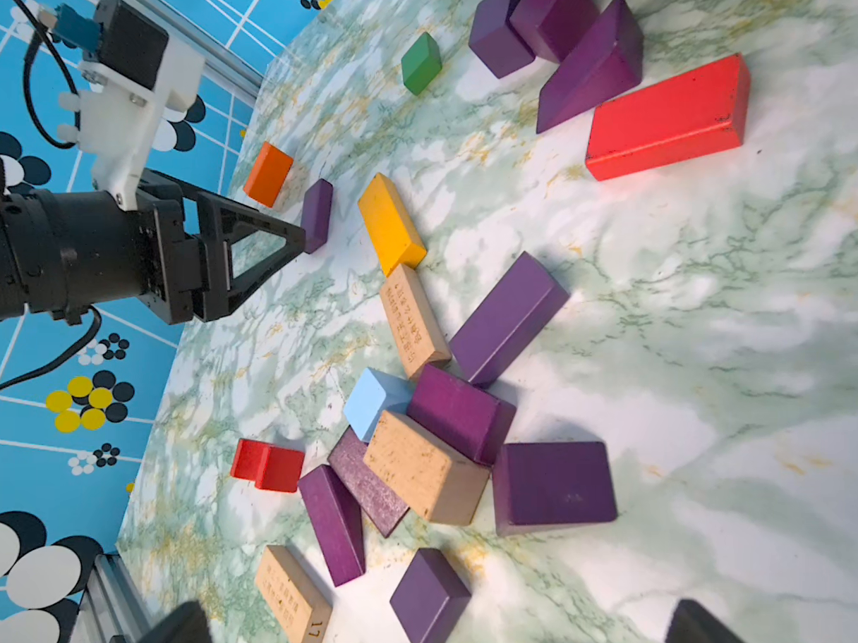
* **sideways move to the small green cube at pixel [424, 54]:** 4 mm to the left
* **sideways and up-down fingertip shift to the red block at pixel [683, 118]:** 100 mm to the right; 83 mm up
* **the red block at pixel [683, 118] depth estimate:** 187 mm
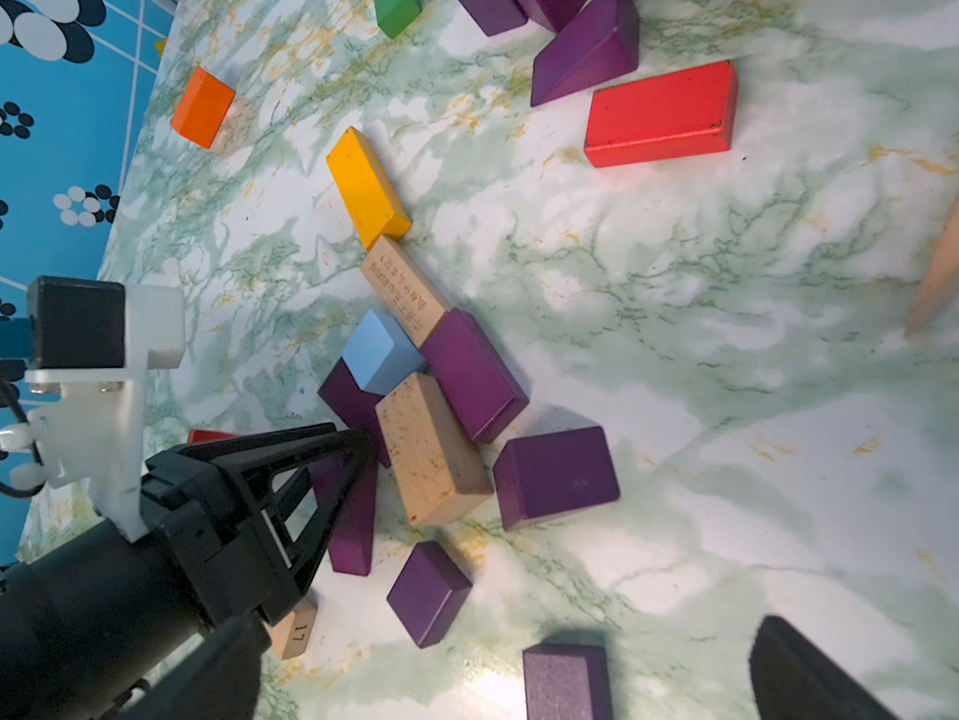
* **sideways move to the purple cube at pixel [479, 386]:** 6 mm to the left
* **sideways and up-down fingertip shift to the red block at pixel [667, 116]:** 70 mm to the right; 76 mm up
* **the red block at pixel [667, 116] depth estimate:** 210 mm
